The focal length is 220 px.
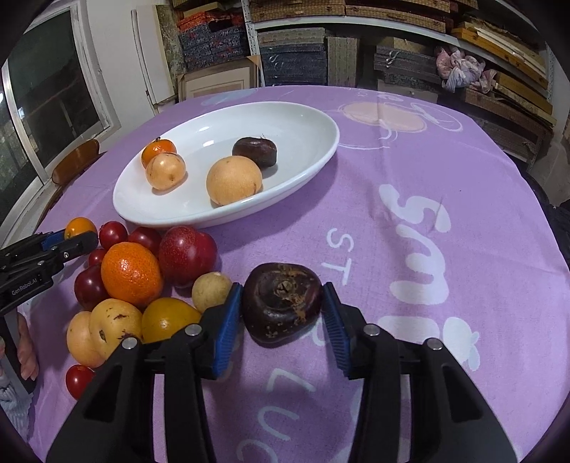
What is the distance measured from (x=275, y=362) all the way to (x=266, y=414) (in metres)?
0.032

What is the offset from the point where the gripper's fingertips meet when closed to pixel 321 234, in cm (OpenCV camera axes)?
(2.9, -3.7, 3.3)

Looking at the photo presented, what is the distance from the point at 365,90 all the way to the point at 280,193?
507 millimetres

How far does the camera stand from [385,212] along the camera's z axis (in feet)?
0.542

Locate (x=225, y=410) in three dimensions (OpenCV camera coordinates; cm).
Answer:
(-3.1, 9.7, 8.9)

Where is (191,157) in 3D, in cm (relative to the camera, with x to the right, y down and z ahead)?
(-11.8, -10.1, 25.8)

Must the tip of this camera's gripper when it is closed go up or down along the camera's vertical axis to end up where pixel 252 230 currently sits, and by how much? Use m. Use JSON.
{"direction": "up", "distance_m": 0.039}

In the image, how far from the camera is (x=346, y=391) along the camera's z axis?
0.299ft

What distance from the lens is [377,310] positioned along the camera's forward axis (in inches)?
4.68

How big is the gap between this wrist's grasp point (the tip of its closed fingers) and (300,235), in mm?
51

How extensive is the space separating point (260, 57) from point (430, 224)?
1.322 m

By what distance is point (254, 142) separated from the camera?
179mm

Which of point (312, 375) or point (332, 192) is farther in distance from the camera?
point (332, 192)

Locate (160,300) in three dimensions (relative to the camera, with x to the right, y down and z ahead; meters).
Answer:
(-0.066, 0.036, 0.103)

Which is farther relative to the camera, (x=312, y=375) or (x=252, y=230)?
(x=252, y=230)

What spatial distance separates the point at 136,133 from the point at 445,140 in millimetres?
719

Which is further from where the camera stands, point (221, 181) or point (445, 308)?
point (221, 181)

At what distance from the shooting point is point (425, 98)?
2.675 ft

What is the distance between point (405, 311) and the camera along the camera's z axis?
0.113 metres

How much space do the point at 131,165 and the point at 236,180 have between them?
7.09 inches

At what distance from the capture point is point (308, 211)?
0.588ft

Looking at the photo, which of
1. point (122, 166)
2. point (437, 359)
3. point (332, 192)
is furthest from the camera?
point (122, 166)

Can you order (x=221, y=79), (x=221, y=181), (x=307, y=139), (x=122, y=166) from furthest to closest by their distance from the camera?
(x=221, y=79) → (x=122, y=166) → (x=307, y=139) → (x=221, y=181)

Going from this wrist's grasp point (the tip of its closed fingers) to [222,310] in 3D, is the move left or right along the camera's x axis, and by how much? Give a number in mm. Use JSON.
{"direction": "left", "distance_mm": 28}

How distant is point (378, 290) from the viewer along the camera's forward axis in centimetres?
12.7

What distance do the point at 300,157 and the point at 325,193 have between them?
0.179 ft

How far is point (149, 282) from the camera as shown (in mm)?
117
